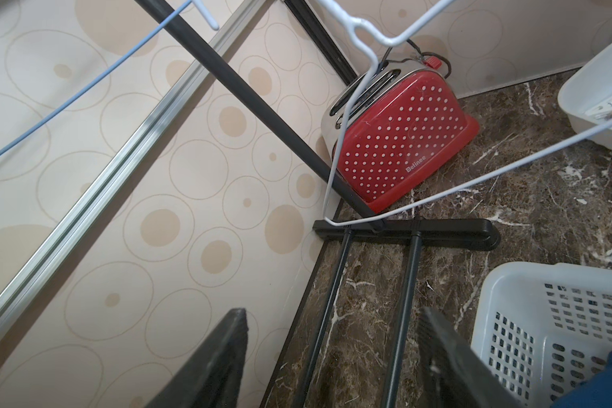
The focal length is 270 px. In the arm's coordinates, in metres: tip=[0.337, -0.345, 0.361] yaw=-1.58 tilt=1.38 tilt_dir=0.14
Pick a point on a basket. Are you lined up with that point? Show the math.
Basket: at (557, 314)
Where the gripper would land, going straight down: below the image
Gap right in the image ≈ 0.061 m
Gap up in the image ≈ 0.081 m
Image right, in the arm's axes = (cos(yaw), sin(yaw)) = (cos(-1.58), sin(-1.58)) = (-0.009, -1.000)
Image up, in the arm's axes = (-sin(yaw), cos(yaw)) = (1.000, -0.009)
Move = gap right × image right + gap up × image up = 0.061 × (-0.009, -1.000) + 0.081 × (1.000, -0.009) = (0.080, -0.062) m
Target = tip + move = (0.337, -0.345) + (0.080, -0.062) = (0.417, -0.407) m
Distance to move = √(0.080² + (-0.062)²) = 0.101 m
Lined up (within 0.02 m)? 0.101 ≥ 0.02, so no
